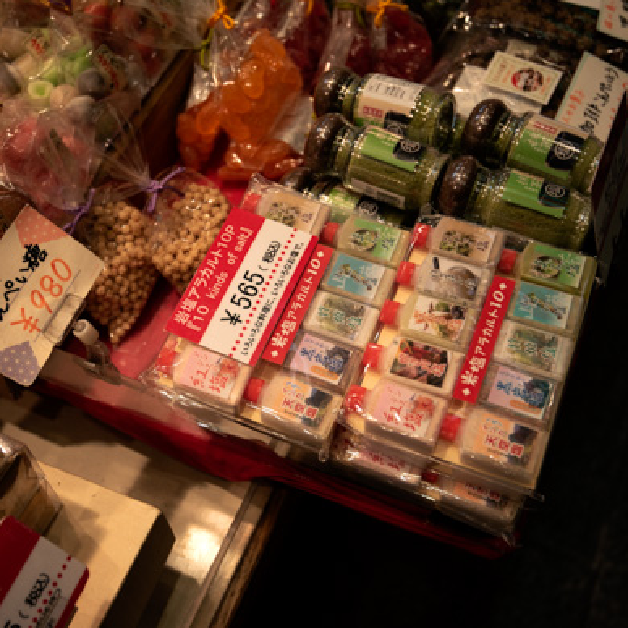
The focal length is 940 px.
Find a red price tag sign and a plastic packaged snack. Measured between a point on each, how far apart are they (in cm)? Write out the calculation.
Red price tag sign: pixel (241, 285), depth ≈ 65.8 cm
Plastic packaged snack: pixel (185, 224), depth ≈ 75.3 cm
Difference across the image ≈ 7.2 cm
Depth difference = 75.3 - 65.8 = 9.5 cm
Distance = sqrt(difference across the image^2 + depth difference^2) = sqrt(7.2^2 + 9.5^2) = 11.9 cm
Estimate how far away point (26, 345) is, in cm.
62.8
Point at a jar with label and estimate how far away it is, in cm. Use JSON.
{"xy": [377, 162], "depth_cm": 70.0}
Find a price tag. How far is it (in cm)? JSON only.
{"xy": [23, 298], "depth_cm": 63.4}
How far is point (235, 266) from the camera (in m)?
0.665
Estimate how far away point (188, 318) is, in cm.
64.7
